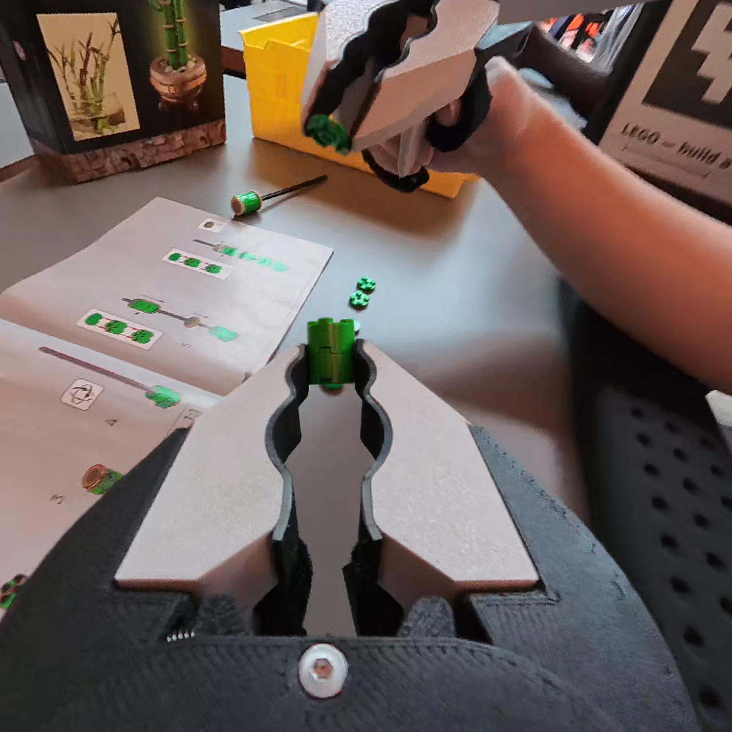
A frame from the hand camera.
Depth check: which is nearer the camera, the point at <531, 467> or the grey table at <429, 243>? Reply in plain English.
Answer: The point at <531, 467> is in front.
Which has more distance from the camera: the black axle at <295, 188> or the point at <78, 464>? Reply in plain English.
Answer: The black axle at <295, 188> is deeper.
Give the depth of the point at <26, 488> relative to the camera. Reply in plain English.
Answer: 17.8 cm from the camera.
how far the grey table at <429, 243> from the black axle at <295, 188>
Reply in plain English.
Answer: Close to 15.2 cm.
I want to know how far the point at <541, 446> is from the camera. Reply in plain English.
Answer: 27.2 cm, roughly.
